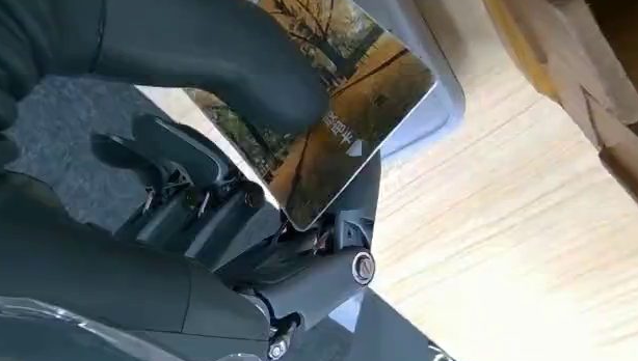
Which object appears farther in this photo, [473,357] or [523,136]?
[473,357]

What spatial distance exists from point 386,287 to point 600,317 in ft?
0.457

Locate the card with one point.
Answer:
(336, 96)

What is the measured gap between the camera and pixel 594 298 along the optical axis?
0.274 m

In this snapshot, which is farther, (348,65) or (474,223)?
(474,223)

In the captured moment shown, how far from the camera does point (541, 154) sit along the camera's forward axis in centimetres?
21.8

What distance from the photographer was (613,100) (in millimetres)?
73

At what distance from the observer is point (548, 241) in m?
0.249

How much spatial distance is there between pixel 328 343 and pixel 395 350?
41.9cm

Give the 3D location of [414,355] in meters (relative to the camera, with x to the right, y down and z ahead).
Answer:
(0.244, 0.450, 1.154)

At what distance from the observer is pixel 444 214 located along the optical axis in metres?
0.241

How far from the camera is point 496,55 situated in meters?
0.190

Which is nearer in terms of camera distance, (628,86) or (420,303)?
(628,86)

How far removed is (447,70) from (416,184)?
6.4 centimetres

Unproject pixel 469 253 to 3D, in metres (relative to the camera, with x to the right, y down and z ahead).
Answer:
(0.086, 0.042, 0.256)

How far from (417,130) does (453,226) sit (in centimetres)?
6.9

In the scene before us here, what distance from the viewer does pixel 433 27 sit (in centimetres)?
18.7

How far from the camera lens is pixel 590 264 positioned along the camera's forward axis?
0.258 meters
